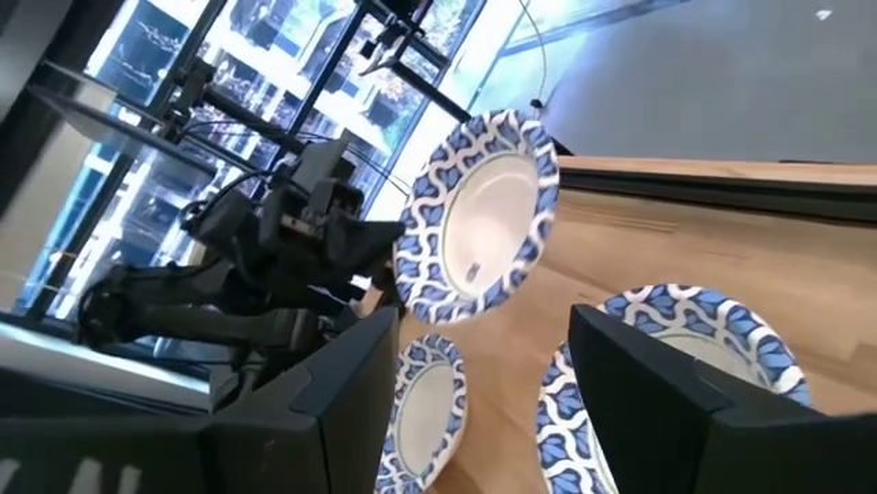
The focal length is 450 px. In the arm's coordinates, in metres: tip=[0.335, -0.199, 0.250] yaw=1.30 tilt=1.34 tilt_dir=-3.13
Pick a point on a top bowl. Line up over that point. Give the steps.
Top bowl: pixel (480, 210)
Spot straight below the gripper: below the picture
Gap right in the picture ~ -0.108 m
Gap up in the picture ~ 0.257 m
Picture right, in the arm's axes = (cos(yaw), sin(yaw)) = (cos(1.30), sin(1.30)) = (0.267, 0.964)
Picture up, in the arm's axes = (-sin(yaw), cos(yaw)) = (-0.964, 0.267)
Move = gap right * picture right + gap up * picture up = -0.108 * (0.267, 0.964) + 0.257 * (-0.964, 0.267) = (-0.277, -0.035) m
Goal = tip + move = (0.335, -0.199) + (-0.277, -0.035) = (0.058, -0.234) m
Distance to move = sqrt((-0.277)**2 + (-0.035)**2) = 0.279 m
Lined up before moving (within 0.02 m)? 0.279 >= 0.02, so no
